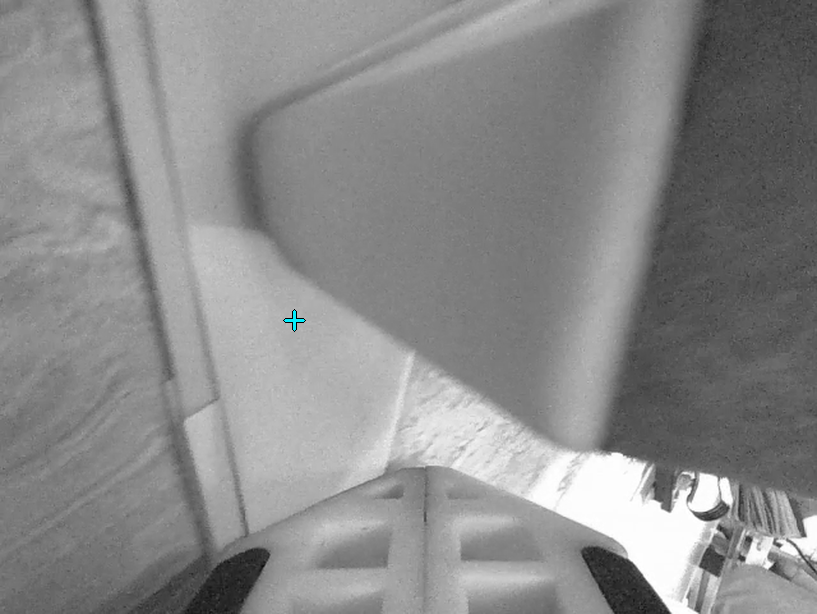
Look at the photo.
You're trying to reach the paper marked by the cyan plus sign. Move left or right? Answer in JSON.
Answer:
{"estimate": "left"}
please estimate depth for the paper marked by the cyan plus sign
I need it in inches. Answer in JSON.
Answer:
{"estimate_in": 2.6}
